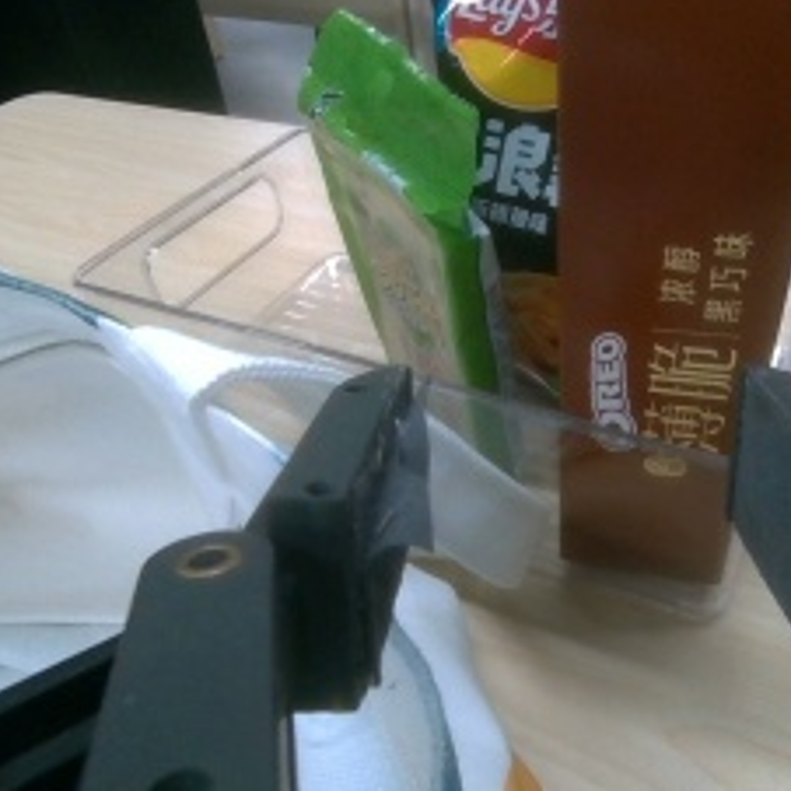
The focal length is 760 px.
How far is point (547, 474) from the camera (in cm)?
23.6
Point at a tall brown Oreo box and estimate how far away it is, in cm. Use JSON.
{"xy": [701, 33], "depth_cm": 14.2}
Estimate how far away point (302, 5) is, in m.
1.752
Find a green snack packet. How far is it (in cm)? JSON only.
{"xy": [390, 124], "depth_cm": 20.6}
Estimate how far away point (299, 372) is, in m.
0.121
